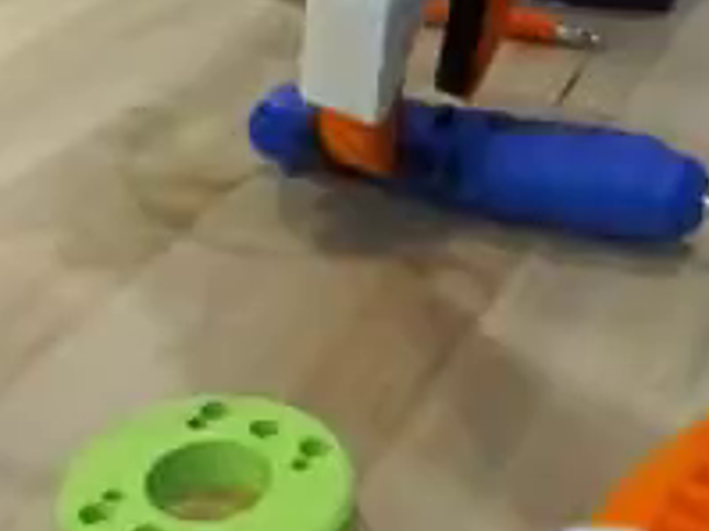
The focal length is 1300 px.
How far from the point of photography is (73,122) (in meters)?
0.654

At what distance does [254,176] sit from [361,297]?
114 millimetres

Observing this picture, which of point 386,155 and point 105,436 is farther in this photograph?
point 386,155

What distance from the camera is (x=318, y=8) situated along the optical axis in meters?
0.492

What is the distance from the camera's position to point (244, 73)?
0.704 m

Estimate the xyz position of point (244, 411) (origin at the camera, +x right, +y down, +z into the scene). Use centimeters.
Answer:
(-3.5, 4.8, 42.6)

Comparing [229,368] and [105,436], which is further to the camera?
[229,368]

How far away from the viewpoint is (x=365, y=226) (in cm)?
56.7

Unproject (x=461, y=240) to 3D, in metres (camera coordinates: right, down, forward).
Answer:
(0.046, -0.010, 0.554)

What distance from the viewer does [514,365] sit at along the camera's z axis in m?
0.478

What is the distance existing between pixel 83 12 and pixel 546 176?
353mm

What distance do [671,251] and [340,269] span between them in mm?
142

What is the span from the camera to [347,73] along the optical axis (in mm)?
494

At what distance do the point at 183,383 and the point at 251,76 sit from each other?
0.880 ft

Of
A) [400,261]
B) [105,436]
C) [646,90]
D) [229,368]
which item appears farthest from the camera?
[646,90]

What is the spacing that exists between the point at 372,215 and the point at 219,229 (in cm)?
6.6

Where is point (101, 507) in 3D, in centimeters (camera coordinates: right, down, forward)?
(-7.4, 7.2, 39.0)

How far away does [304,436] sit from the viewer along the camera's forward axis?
0.413 metres

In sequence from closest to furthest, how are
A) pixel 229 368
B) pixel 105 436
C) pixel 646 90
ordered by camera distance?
pixel 105 436
pixel 229 368
pixel 646 90

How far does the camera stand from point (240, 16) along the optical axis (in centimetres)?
77.4

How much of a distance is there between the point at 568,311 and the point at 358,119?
111mm

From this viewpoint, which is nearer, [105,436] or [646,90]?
[105,436]

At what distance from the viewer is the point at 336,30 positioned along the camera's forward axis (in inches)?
19.31
